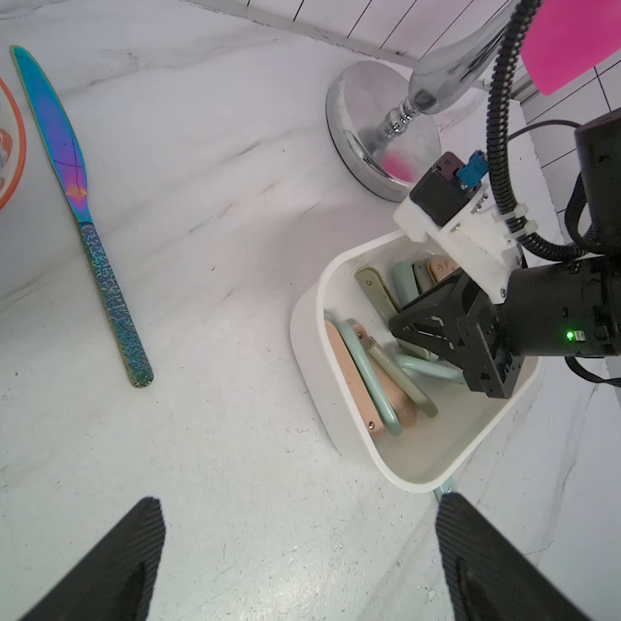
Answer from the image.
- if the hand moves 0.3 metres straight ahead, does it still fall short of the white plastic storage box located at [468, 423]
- nope
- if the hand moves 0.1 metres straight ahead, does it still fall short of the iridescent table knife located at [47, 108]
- yep
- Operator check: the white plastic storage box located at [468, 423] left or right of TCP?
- Looks like right.
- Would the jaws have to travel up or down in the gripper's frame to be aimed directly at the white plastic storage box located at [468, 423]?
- The gripper should go down.
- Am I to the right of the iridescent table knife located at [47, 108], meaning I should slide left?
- yep
